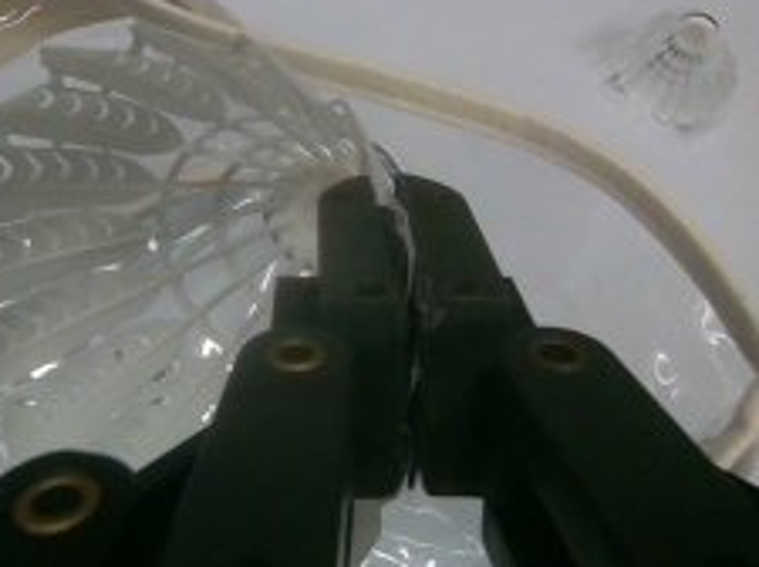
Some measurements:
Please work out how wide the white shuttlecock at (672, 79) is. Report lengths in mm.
64mm
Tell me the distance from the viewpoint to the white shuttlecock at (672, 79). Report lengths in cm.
45.6cm
